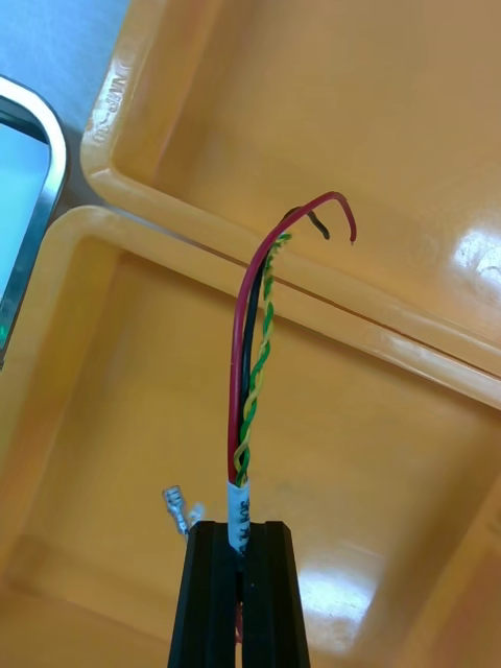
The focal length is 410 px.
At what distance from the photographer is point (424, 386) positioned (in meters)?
0.282

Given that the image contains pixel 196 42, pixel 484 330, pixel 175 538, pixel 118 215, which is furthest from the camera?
pixel 175 538

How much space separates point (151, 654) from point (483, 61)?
465mm

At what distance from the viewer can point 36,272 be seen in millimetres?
206

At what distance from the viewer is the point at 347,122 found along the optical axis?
253mm

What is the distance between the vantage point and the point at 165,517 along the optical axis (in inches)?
11.76

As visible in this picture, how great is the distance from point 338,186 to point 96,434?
0.233 meters

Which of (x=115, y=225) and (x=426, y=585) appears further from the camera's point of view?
(x=426, y=585)

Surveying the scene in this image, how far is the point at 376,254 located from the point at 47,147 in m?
0.219

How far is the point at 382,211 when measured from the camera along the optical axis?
0.261m

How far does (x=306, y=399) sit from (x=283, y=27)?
0.233 metres

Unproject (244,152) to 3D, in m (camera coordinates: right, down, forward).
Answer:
(0.002, -0.113, 0.257)

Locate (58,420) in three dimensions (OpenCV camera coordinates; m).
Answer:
(-0.127, 0.060, 0.285)

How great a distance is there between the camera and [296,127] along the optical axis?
0.834 ft

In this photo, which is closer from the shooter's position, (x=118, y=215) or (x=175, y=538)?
(x=118, y=215)

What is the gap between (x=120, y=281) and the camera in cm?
27.1

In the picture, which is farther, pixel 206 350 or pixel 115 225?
pixel 206 350

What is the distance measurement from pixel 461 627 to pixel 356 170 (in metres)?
0.311

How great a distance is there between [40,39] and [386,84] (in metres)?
0.214

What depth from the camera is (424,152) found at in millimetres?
255

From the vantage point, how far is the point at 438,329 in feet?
0.686

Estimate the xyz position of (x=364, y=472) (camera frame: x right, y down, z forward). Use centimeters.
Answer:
(8.8, 9.9, 29.2)

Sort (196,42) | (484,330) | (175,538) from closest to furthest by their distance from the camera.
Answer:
(196,42), (484,330), (175,538)
